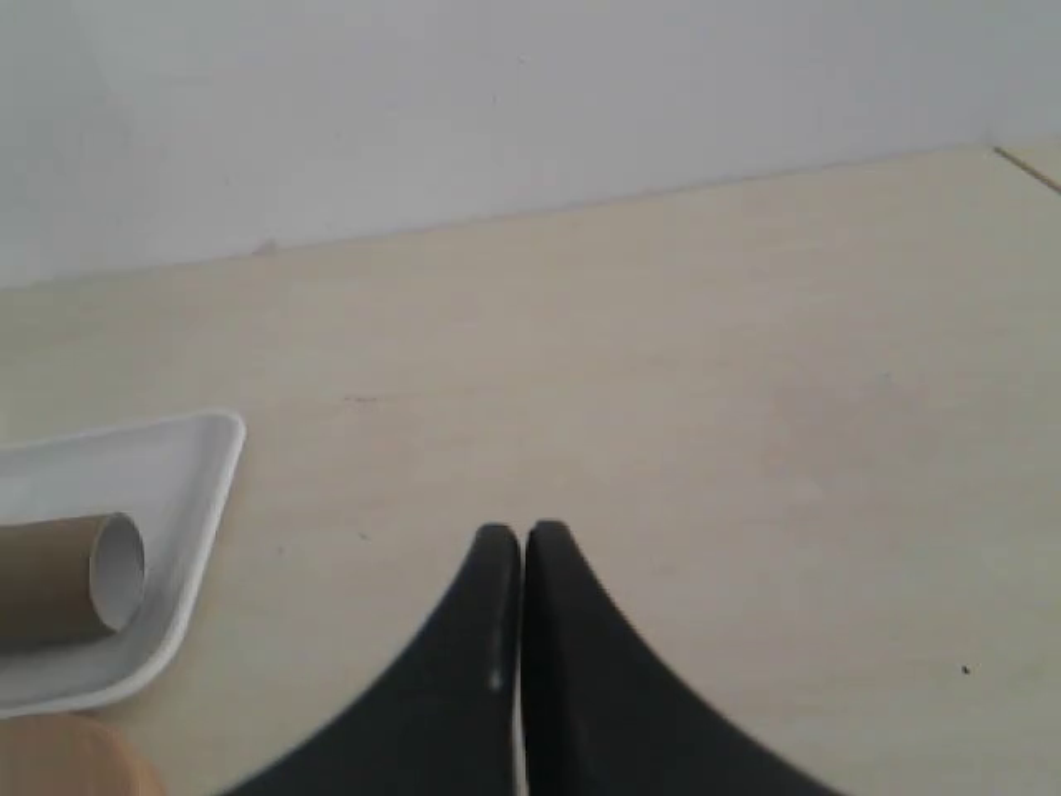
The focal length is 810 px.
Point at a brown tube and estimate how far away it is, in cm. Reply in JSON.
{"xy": [72, 572], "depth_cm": 33.1}
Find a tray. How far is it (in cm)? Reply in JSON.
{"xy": [163, 471], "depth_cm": 44.8}
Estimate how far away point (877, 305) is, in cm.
48.3
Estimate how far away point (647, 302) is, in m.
0.528
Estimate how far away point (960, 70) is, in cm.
62.1
